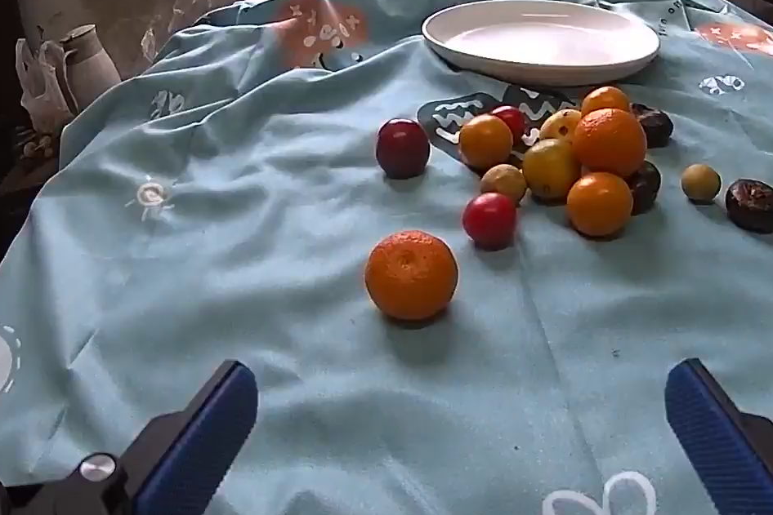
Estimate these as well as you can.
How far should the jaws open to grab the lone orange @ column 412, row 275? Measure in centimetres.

Approx. 4.5 cm

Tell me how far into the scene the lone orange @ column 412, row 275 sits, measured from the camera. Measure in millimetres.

Approx. 231 mm

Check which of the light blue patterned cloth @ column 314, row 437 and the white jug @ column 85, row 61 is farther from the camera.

The white jug

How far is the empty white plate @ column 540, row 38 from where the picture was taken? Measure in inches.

Approx. 21.8 in

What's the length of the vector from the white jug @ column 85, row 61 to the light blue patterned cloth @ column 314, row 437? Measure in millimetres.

Approx. 1049 mm

